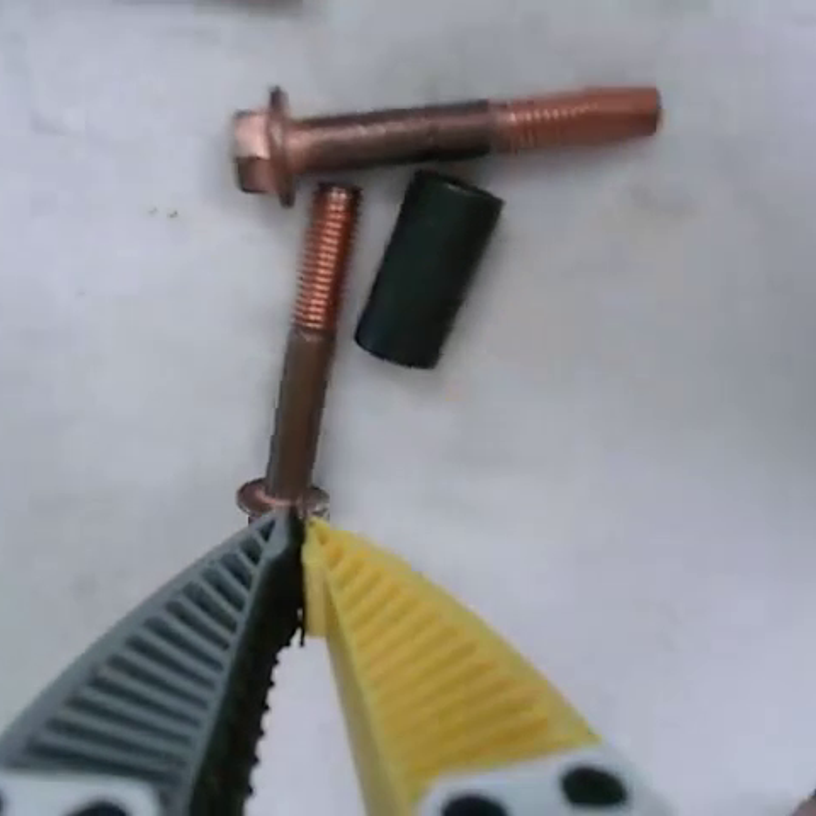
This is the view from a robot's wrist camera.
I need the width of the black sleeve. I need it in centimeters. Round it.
2 centimetres
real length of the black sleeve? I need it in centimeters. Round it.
4 centimetres
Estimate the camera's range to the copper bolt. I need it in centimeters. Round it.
17 centimetres
